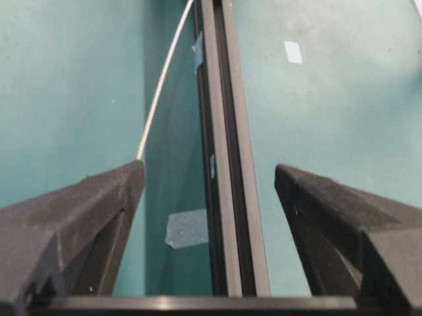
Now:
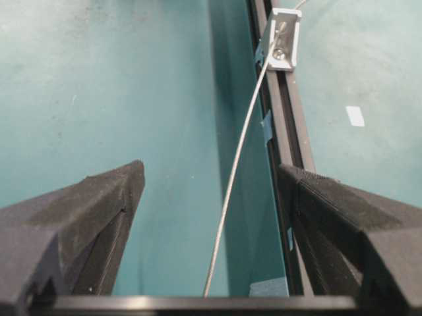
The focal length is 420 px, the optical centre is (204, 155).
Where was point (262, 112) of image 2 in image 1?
[194, 34]
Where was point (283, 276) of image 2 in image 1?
[203, 209]
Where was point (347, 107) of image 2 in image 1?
[286, 42]
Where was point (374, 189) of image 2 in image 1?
[306, 127]
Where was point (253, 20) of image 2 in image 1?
out of view
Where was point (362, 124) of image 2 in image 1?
[300, 62]
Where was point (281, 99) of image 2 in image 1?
[215, 21]
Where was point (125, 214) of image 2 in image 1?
on the gripper
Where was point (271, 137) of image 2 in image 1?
[201, 62]
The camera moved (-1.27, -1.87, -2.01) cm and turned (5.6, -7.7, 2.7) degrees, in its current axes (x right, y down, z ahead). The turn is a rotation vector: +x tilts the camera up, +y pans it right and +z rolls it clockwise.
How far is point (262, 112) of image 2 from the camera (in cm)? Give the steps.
In image 1: (194, 34)
Lens distortion: small
Corrected for the turn = (194, 34) rotated by (-5.6, 7.7, -2.7) degrees = (246, 76)
Shift in y = 76 - 112 = -36 px
Pixels from centre = 76 - 155 = -79 px
Depth = (focal length * move down - pixels from centre * move ahead) / shift = (420 * (-1.87) - (-79) * (-2.01)) / (-36) = (-785.4 - 158.79) / (-36) = -944.19 / (-36) = 26.2 cm
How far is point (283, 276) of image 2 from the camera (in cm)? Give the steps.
In image 1: (203, 209)
Lens distortion: small
Corrected for the turn = (203, 209) rotated by (-5.6, 7.7, -2.7) degrees = (264, 251)
Shift in y = 251 - 276 = -25 px
Pixels from centre = 251 - 155 = 96 px
Depth = (focal length * move down - pixels from centre * move ahead) / shift = (420 * (-1.87) - 96 * (-2.01)) / (-25) = (-785.4 - (-192.96)) / (-25) = -592.44 / (-25) = 23.7 cm
